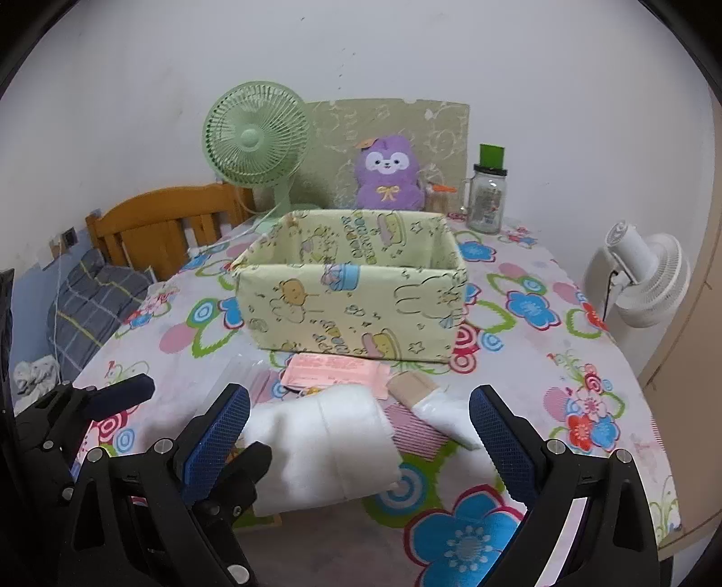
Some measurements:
Prompt: how far away is the small white-and-beige sock at pixel (436, 402) from the camera in this shot
Response: 0.203 metres

Prompt: How far away from the viewer does the yellow cartoon-print fabric box at pixel (354, 289) sit?
Response: 0.210 metres

Prompt: What depth does the camera see the purple plush at pixel (391, 174) at?
Response: 0.517 metres

